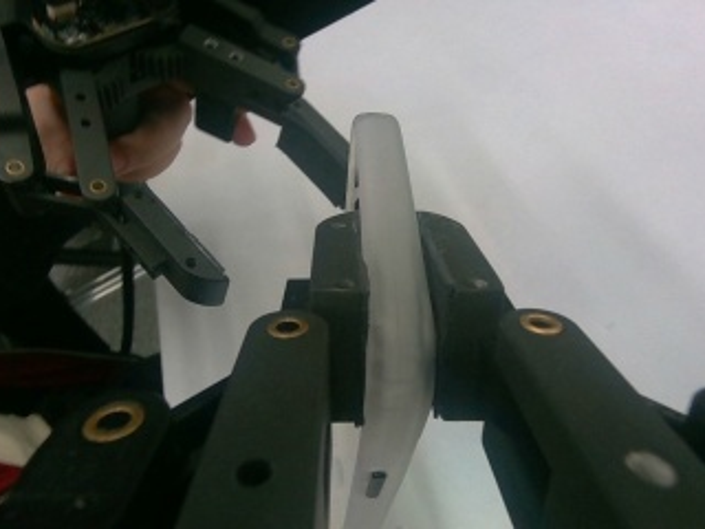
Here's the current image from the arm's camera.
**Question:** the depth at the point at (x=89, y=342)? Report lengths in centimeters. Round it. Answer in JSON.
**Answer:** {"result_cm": 46}

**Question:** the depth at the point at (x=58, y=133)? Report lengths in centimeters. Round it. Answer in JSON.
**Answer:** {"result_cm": 17}

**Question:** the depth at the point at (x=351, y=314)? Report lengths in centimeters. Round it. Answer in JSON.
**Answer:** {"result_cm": 8}

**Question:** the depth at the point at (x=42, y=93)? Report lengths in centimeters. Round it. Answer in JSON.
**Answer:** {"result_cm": 17}

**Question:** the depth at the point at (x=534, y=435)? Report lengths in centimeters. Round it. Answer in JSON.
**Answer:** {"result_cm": 6}

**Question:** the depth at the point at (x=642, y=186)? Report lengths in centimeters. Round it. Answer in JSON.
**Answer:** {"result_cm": 27}

